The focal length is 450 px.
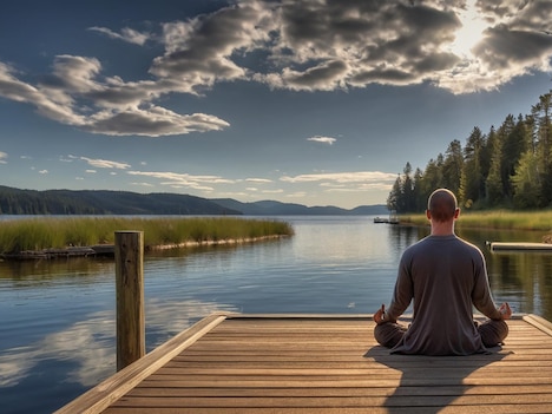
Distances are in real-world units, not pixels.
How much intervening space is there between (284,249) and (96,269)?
12.5 metres

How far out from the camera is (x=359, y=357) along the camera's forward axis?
462 centimetres

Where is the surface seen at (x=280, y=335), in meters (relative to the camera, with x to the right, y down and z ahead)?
(0.06, 1.63, 5.76)

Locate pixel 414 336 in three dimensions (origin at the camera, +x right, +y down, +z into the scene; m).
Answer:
(1.39, 1.30, 4.45)

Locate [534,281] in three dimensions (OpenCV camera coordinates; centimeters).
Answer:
(862, 248, 1445)

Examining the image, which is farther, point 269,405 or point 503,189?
point 503,189

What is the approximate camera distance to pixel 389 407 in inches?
129

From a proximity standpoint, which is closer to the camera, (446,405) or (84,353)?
(446,405)

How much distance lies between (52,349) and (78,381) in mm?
1986

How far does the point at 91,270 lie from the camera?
1850cm

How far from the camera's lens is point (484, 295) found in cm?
412

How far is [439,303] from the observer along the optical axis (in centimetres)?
406

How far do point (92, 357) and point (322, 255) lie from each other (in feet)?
61.5

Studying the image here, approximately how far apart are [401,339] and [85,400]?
3009 mm

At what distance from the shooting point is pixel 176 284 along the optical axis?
15.0m

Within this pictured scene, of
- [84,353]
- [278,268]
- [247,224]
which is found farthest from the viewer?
[247,224]

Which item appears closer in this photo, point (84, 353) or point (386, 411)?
point (386, 411)

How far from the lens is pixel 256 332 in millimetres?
5981

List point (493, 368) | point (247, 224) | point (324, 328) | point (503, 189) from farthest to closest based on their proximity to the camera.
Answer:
point (503, 189), point (247, 224), point (324, 328), point (493, 368)

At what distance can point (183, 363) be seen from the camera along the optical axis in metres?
4.59

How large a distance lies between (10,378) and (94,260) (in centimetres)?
1599

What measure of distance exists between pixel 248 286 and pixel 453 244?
38.3ft

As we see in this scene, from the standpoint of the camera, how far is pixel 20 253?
23494mm
